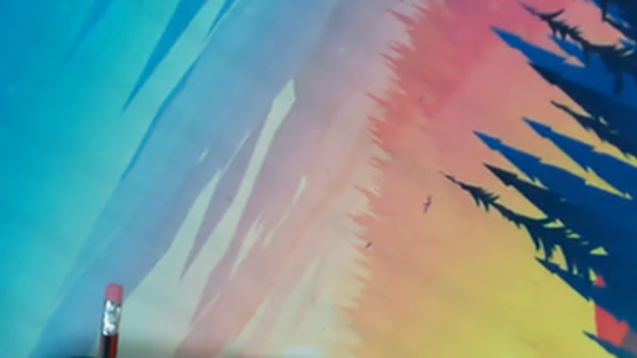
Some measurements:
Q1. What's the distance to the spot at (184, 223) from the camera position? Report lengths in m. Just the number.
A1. 0.360

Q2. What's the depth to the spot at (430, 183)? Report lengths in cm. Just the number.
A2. 36.6

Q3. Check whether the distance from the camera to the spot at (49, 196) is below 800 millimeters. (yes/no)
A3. Yes.

